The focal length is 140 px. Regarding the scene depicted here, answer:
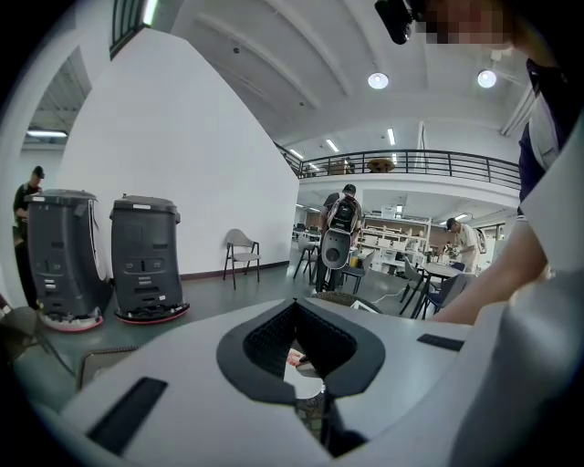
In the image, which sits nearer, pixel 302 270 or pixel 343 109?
pixel 302 270

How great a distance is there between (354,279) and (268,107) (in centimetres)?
666.0

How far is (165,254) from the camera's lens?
85.5 cm

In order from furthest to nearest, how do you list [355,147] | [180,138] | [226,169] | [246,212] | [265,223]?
[355,147]
[265,223]
[246,212]
[226,169]
[180,138]

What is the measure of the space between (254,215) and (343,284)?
2.069 meters

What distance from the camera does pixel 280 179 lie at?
2.597 m

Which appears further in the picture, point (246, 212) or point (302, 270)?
point (302, 270)

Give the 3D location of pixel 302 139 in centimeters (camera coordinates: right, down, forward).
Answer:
(40.5, -401.0, 521.5)

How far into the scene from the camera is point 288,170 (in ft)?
8.943

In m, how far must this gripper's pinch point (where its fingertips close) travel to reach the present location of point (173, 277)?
1.347

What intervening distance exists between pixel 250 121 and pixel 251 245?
2.037m

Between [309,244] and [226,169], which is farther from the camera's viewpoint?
[309,244]

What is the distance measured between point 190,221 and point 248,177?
109.8 cm

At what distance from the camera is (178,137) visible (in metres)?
1.157

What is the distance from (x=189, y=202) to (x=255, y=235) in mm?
1196

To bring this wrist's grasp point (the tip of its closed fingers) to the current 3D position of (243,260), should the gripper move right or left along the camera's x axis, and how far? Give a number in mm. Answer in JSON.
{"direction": "left", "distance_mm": 655}

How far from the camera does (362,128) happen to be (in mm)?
4280

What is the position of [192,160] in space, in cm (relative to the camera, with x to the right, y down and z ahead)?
(-125.3, -90.6, 137.0)

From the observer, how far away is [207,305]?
123.9 cm

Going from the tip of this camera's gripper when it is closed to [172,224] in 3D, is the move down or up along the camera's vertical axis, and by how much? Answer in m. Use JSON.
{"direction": "up", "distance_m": 0.118}

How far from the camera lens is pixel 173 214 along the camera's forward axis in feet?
2.982

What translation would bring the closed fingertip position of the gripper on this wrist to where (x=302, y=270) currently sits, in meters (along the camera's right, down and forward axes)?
(0.199, 0.770, 2.825)

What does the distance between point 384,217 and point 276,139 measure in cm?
589.8

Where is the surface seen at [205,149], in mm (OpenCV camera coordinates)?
(-1136, -1093, 1458)

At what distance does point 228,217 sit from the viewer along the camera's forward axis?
1929mm

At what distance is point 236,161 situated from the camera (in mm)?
1848

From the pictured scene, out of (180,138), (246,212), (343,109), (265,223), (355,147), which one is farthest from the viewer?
(355,147)
